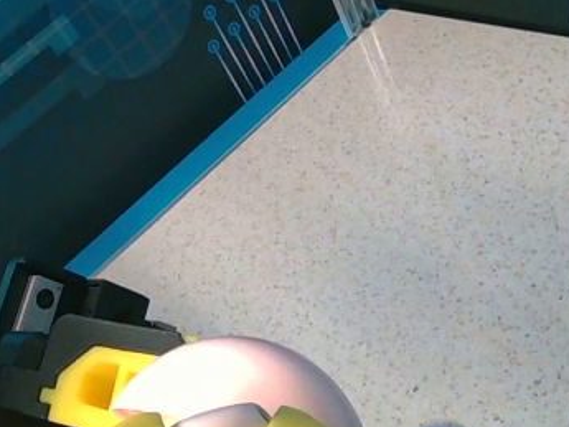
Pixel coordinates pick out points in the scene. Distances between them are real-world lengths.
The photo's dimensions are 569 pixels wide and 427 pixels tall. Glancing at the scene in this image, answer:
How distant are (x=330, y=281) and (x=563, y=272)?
195 mm

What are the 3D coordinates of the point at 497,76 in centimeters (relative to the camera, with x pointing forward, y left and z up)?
(71.7, -22.4, 14.6)

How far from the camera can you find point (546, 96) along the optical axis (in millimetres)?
668

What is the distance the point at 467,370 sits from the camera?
505mm

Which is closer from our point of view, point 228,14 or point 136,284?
point 136,284

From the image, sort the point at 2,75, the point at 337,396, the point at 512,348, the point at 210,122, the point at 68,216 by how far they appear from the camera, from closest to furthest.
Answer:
the point at 337,396 → the point at 512,348 → the point at 2,75 → the point at 68,216 → the point at 210,122

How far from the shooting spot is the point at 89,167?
0.790 metres

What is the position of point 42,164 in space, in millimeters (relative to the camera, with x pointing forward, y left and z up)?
(749, 292, 60)

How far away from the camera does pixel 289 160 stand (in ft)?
2.487

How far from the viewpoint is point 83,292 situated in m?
0.189

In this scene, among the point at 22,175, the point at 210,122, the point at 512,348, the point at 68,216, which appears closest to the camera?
the point at 512,348

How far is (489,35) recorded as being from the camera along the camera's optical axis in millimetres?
770

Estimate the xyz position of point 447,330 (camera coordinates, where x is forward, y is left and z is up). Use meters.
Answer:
(0.535, -0.129, -0.094)

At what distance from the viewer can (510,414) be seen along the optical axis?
471mm

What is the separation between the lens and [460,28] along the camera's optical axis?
2.624 ft

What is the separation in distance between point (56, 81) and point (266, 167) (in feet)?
0.867

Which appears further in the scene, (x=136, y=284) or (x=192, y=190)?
(x=192, y=190)

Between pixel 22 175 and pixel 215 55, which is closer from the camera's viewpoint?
pixel 22 175

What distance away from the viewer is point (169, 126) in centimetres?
83.8

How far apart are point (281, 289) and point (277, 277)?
16 mm

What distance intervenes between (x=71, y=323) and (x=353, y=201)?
1.758 ft

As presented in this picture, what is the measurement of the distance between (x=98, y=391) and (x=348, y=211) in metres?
0.532

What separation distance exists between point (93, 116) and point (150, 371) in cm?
70.3
